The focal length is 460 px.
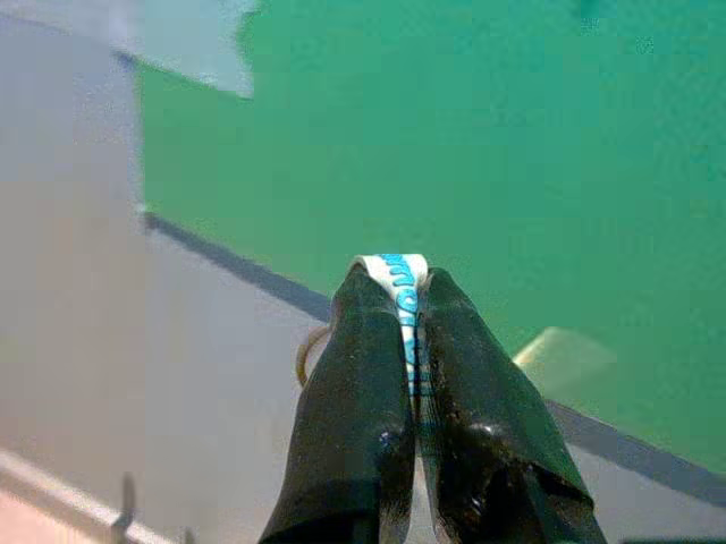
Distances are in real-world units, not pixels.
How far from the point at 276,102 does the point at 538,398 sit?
0.651 ft

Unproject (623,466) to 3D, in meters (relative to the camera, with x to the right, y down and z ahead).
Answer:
(0.150, 0.115, 0.264)

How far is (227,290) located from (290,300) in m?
0.051

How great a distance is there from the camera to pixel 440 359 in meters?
0.068

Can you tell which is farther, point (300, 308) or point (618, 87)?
point (300, 308)

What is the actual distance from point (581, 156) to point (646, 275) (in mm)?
61

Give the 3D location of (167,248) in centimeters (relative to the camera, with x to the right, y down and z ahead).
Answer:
(-13.4, -1.2, 31.3)

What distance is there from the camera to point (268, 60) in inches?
8.46

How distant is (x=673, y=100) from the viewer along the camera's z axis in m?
0.166

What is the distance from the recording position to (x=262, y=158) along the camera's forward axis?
0.242 metres

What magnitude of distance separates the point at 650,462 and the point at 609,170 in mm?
175

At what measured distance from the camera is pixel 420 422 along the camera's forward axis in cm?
7.4

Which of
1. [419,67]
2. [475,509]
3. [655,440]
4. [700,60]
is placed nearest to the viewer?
[475,509]

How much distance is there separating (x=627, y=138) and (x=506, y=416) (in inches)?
6.31

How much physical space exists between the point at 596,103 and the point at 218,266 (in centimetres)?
23.3

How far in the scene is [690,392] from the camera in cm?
21.8

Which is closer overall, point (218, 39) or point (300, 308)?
point (218, 39)

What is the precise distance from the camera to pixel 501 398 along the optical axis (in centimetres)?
6.1

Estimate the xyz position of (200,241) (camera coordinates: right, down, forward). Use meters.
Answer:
(-0.105, -0.016, 0.295)

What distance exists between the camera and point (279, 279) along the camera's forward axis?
284mm

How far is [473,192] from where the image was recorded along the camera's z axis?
20.8 cm

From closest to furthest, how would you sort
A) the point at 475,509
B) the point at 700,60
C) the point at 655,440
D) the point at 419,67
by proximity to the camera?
1. the point at 475,509
2. the point at 700,60
3. the point at 419,67
4. the point at 655,440
